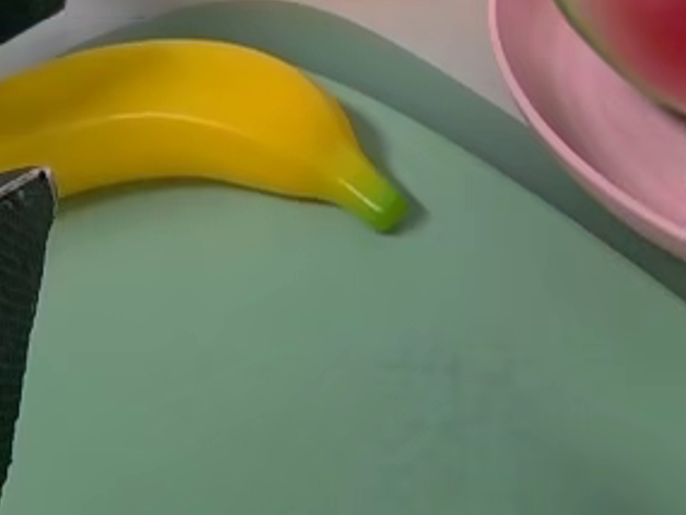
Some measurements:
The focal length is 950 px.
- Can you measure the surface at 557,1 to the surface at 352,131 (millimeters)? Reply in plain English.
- I get 70 millimetres.
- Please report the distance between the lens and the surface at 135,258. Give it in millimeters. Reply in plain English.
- Depth: 246 millimetres.
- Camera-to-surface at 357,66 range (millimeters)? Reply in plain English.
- Depth: 280 millimetres.
